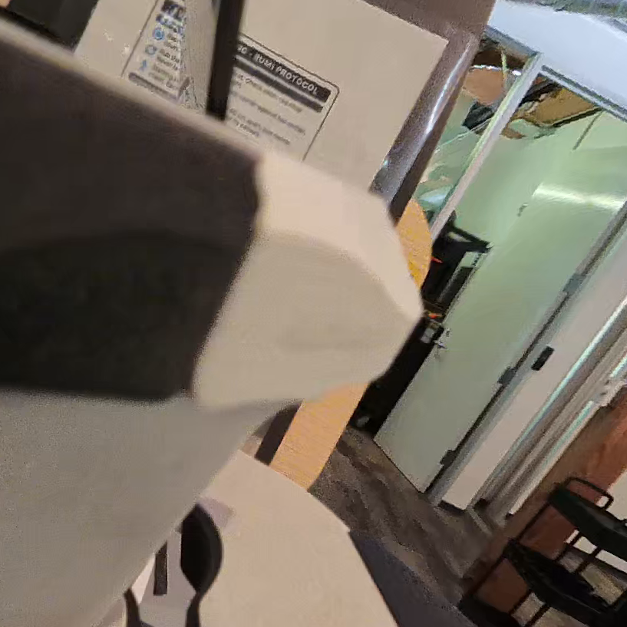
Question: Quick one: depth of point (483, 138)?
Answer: 403.4 centimeters

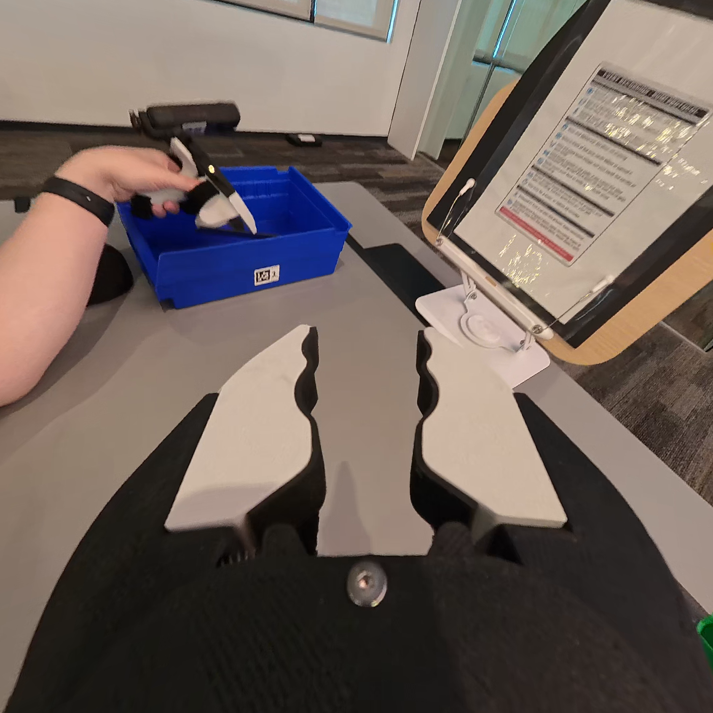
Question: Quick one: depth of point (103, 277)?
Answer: 48.5 centimeters

